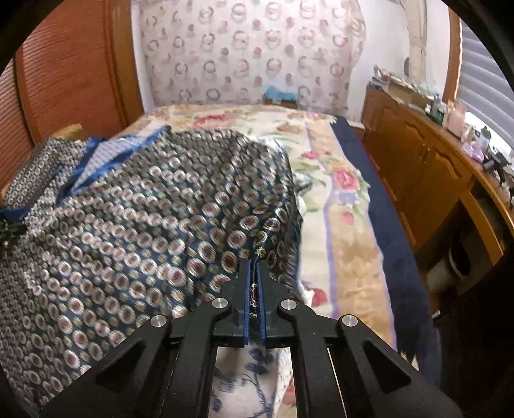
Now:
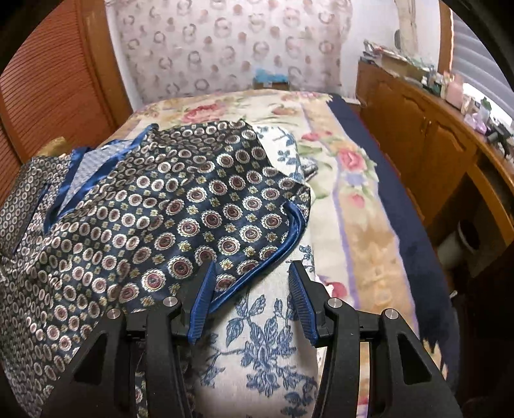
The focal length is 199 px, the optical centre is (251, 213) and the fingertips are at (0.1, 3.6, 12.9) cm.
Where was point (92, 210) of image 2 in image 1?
[107, 189]
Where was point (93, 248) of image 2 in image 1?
[105, 219]
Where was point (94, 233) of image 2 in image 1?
[107, 208]
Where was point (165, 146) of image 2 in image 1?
[176, 145]
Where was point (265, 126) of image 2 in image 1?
[263, 138]
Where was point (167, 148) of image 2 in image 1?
[178, 147]
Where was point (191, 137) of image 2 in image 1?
[200, 141]
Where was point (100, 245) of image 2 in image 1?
[111, 218]
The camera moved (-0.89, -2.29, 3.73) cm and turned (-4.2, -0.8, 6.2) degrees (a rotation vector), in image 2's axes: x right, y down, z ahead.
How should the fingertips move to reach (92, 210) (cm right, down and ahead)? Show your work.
Same point in image 1: (107, 189)
Lens distortion: significant, but it mostly cancels in the depth
Without the rotation = (107, 189) rotated by (4.2, 0.8, -6.2) degrees = (107, 190)
Parallax in y = 190 - 210 = -20 px
Pixels from centre = 190 - 213 = -23 px
Depth = (focal length * move down - pixels from centre * move ahead) / parallax = (199 * (-2.29) - (-23) * 3.73) / (-20) = (-455.71 - (-85.79)) / (-20) = -369.92 / (-20) = 18.5 cm
Right of the camera: about -19.5 cm
Down from the camera: about -0.4 cm
Offset = (right, down, depth) - fingertips = (-19.5, -0.4, 18.5) - (0.1, 3.6, 12.9) = (-19.6, -4.0, 5.6) cm
Between the fingers? no
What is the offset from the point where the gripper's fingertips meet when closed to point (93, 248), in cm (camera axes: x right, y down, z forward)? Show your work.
Same point in image 1: (105, 219)
Lens distortion: too large to triangulate
Depth: about 14.9 cm
Right of the camera: about -15.7 cm
Down from the camera: about 3.5 cm
Offset = (right, down, depth) - fingertips = (-15.7, 3.5, 14.9) - (0.1, 3.6, 12.9) = (-15.8, -0.1, 2.0) cm
Between the fingers? no
